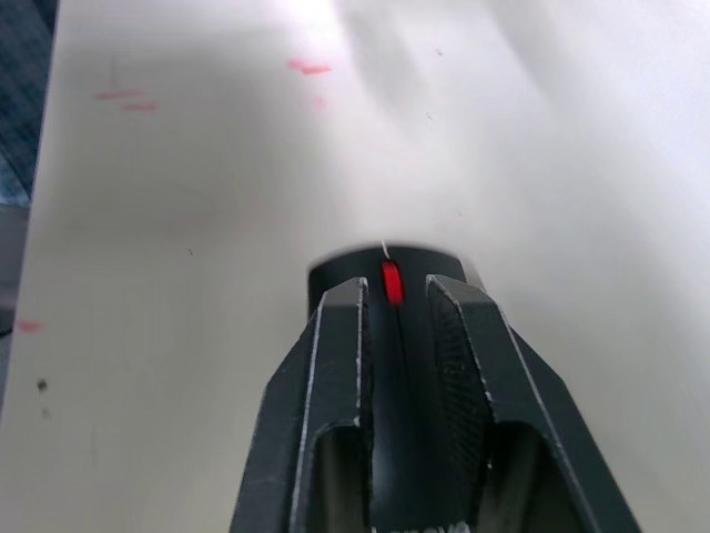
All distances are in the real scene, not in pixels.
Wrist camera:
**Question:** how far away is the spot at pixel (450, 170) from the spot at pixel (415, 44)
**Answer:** Roughly 8.3cm

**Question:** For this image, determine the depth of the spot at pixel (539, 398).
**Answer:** Roughly 6.1cm

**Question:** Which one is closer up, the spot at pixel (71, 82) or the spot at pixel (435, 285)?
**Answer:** The spot at pixel (435, 285)

